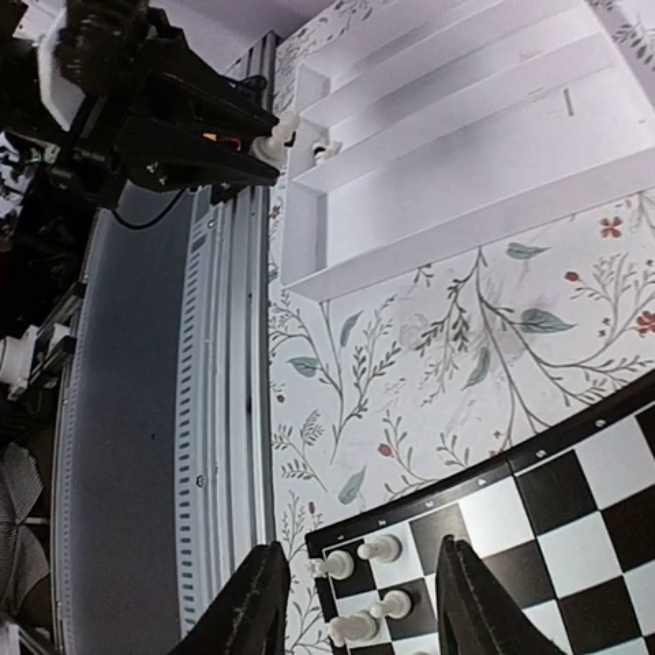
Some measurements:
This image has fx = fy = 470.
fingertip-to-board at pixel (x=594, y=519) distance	14 cm.
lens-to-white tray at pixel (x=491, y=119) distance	29 cm.
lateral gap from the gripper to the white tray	10 cm to the right.
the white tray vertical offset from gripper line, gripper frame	9 cm up.
